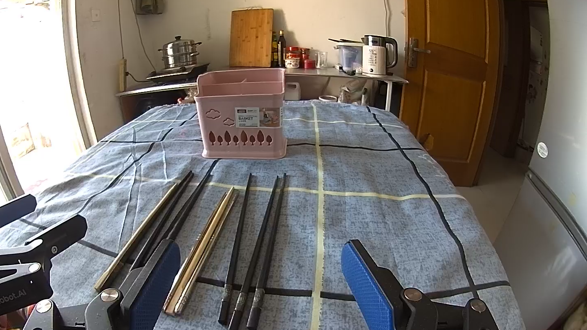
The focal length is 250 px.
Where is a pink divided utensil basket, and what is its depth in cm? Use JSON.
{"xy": [238, 103], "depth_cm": 38.3}
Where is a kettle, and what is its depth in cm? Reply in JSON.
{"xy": [374, 50], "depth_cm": 112.0}
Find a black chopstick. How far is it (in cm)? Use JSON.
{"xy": [254, 315], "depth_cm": 17.6}
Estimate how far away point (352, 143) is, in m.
0.45
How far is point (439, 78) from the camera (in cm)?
116.5
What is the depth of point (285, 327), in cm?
16.8
